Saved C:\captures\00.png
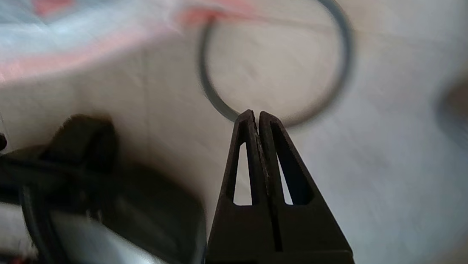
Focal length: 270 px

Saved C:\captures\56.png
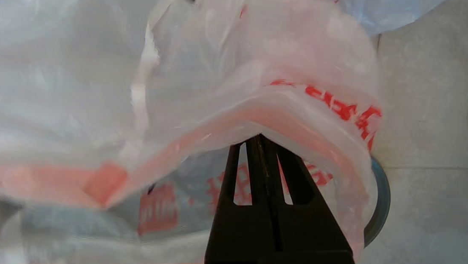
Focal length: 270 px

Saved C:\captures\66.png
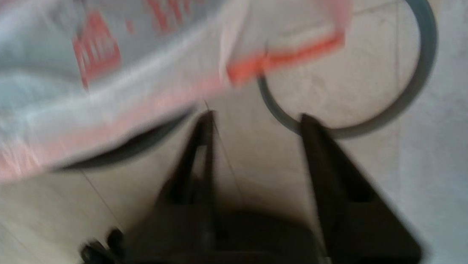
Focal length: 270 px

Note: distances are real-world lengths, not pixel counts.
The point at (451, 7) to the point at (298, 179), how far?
I'd say 349 mm.
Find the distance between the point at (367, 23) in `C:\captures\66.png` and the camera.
That's 375 mm.
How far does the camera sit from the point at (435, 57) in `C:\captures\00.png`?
The depth is 435 mm.
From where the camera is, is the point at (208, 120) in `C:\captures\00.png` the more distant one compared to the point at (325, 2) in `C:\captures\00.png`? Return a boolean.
True
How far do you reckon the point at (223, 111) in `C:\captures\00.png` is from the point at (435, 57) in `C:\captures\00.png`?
Around 364 mm.
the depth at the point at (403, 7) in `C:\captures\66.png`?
361 mm.
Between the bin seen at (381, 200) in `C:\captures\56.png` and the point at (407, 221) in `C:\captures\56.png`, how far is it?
My estimate is 70 mm.
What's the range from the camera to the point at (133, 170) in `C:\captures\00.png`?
About 598 mm from the camera.
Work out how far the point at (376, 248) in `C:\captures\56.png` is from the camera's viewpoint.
Somewhere near 517 mm.
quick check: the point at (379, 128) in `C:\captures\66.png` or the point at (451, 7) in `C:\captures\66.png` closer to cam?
I'd say the point at (451, 7) in `C:\captures\66.png`.
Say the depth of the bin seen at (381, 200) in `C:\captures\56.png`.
484 mm or so.
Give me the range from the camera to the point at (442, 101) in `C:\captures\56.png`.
I'd estimate 428 mm.
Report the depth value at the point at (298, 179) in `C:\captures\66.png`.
Looks like 527 mm.
